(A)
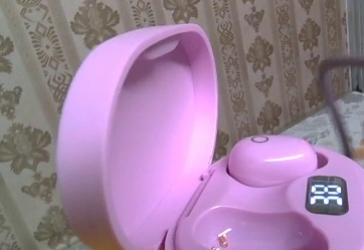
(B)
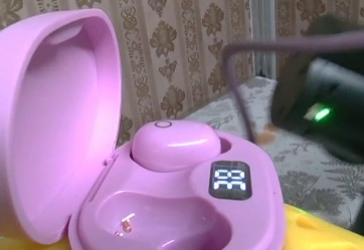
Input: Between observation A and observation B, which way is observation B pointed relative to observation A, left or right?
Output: Right.
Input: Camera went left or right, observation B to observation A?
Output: Left.
